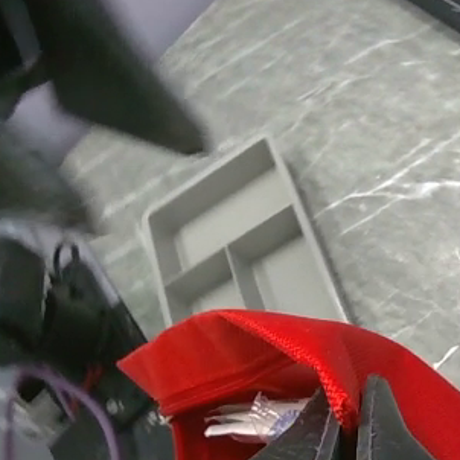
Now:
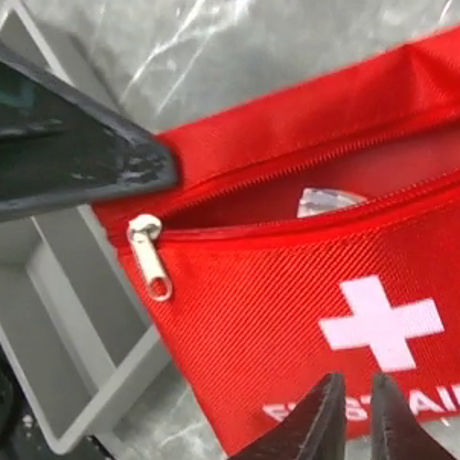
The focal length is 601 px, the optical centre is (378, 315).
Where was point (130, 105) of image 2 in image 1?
[320, 222]
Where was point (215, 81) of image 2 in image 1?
[393, 228]
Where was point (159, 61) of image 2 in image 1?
[353, 202]
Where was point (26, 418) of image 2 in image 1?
[151, 413]
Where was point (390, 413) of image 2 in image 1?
on the gripper
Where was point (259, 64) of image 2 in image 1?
[429, 229]
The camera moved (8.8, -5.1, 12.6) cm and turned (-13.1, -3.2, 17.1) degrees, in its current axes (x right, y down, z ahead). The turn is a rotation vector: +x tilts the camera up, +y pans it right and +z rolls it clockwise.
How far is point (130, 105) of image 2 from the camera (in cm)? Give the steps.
Same point in image 1: (320, 222)
Lens distortion: small
With the camera's turn undone = (320, 222) rotated by (13.1, 3.2, -17.1) degrees = (304, 94)
Parallax in x = 304 - 130 = 174 px
Pixels from centre = 304 - 378 = -74 px
Depth = (focal length · move right - pixels from centre · move ahead) / parallax = (601 · 8.8 - (-74) · 12.6) / 174 = (5288.8 - (-932.4)) / 174 = 6221.2 / 174 = 35.8 cm
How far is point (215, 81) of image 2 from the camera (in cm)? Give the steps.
Same point in image 1: (393, 228)
Lens distortion: small
With the camera's turn undone = (393, 228) rotated by (13.1, 3.2, -17.1) degrees = (379, 76)
Parallax in x = 379 - 215 = 164 px
Pixels from centre = 379 - 378 = 1 px
Depth = (focal length · move right - pixels from centre · move ahead) / parallax = (601 · 8.8 - 1 · 12.6) / 164 = (5288.8 - 12.6) / 164 = 5276.2 / 164 = 32.2 cm
